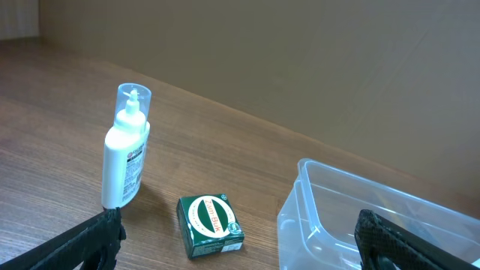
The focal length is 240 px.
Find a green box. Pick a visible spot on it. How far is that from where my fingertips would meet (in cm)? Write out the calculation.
Where the fingertips would meet: at (238, 221), depth ≈ 9.5 cm
Green box: at (211, 226), depth ≈ 26.5 cm
Ahead = object depth - fingertip depth = 26.5 - 9.5 = 17.0 cm
Right of the fingertips ≈ -3.1 cm
Down from the fingertips ≈ 6.5 cm
Total distance = sqrt(ahead^2 + right^2 + down^2) = sqrt(17.0^2 + (-3.1)^2 + 6.5^2) = 18.5 cm
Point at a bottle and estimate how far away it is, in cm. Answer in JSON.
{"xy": [126, 153], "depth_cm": 23.2}
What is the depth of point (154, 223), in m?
0.274
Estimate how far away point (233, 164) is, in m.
0.422
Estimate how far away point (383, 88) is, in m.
0.563
